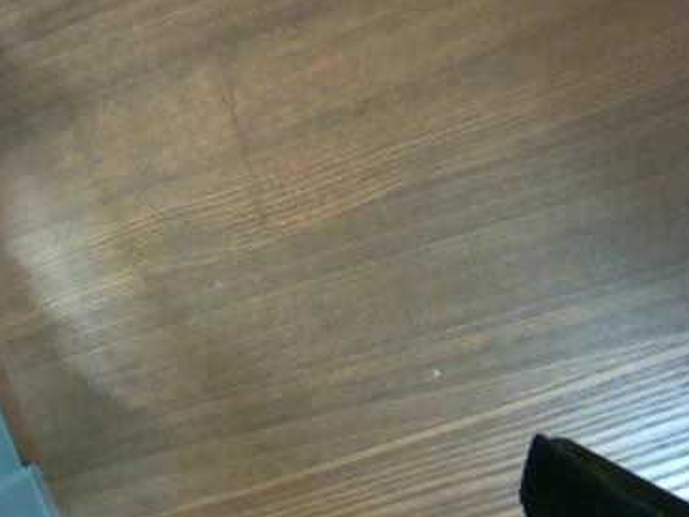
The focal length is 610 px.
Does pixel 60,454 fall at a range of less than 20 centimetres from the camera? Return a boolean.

false

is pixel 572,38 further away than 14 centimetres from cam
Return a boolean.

true

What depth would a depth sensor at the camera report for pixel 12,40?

30.8 centimetres

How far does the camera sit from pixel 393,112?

31.8 centimetres

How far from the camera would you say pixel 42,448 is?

31.7 centimetres

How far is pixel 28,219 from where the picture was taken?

31.3 centimetres

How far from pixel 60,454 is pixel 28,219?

13.2 centimetres

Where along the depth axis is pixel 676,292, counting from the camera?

32.6 centimetres

